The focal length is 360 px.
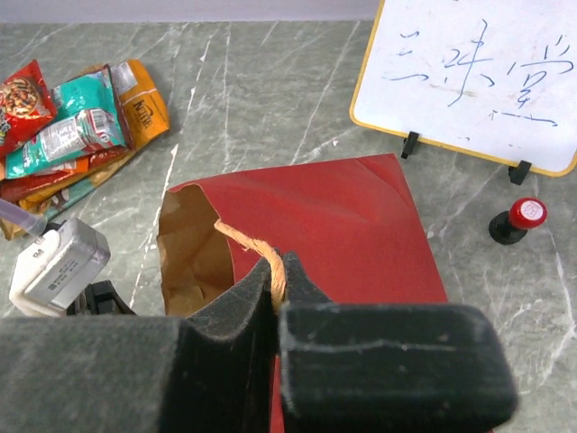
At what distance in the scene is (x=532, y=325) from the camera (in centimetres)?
42.1

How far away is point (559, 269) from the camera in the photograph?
1.440 feet

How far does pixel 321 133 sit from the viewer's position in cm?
55.4

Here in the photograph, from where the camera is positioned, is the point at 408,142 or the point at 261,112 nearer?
the point at 408,142

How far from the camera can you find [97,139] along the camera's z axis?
0.505 meters

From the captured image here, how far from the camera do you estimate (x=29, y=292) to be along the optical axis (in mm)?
192

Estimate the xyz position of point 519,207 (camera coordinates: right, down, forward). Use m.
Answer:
(0.255, -0.008, 0.400)

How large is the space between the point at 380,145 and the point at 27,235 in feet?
1.899

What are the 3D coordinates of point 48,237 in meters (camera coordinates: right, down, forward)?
(-0.146, 0.014, 0.207)

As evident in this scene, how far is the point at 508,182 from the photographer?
48.6 centimetres

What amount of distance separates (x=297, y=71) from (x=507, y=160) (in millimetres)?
353

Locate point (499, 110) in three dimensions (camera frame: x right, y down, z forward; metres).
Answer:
(0.267, -0.135, 0.460)

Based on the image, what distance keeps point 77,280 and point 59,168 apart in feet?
1.341

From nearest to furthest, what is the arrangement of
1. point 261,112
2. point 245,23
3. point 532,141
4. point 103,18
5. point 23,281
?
1. point 23,281
2. point 532,141
3. point 261,112
4. point 245,23
5. point 103,18

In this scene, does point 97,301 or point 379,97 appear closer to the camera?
point 97,301

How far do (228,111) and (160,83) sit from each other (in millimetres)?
154

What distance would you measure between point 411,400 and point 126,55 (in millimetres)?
794

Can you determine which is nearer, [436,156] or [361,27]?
[436,156]

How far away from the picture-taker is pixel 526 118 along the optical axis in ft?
1.482

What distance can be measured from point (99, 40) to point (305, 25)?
414mm

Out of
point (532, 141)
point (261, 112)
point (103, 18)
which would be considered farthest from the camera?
point (103, 18)

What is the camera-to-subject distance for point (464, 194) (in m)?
0.489

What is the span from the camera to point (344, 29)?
622 millimetres
